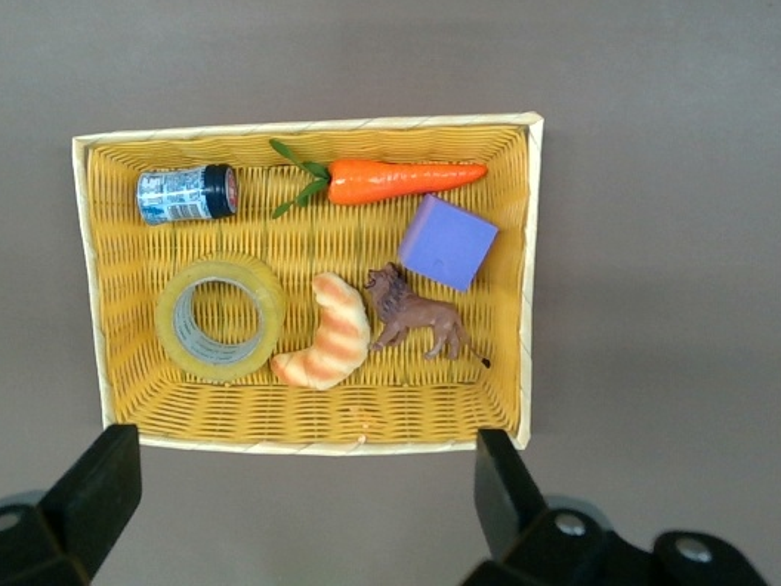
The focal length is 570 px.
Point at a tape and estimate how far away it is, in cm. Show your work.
Location: (215, 360)
Opposite edges: (156, 318), (283, 318)
Size in the image = 283 − 156 = 127 px
Real size ≈ 11.5 cm
Depth = focal length × real size / size in the image = 570 × 11.5 / 127 = 51.6 cm
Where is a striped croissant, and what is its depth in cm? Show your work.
Location: (323, 364)
Opposite edges: (304, 386), (354, 290)
Size in the image = √((354 − 304)² + (386 − 290)²) = 108 px
Real size ≈ 10.3 cm
Depth = focal length × real size / size in the image = 570 × 10.3 / 108 = 54.4 cm
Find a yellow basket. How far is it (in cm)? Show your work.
Location: (408, 401)
Opposite edges: (90, 297), (531, 280)
Size in the image = √((531 − 90)² + (297 − 280)²) = 441 px
Real size ≈ 38.4 cm
Depth = focal length × real size / size in the image = 570 × 38.4 / 441 = 49.6 cm
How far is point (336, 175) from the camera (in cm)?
49.9
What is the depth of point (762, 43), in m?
0.503
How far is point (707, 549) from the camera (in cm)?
9.4
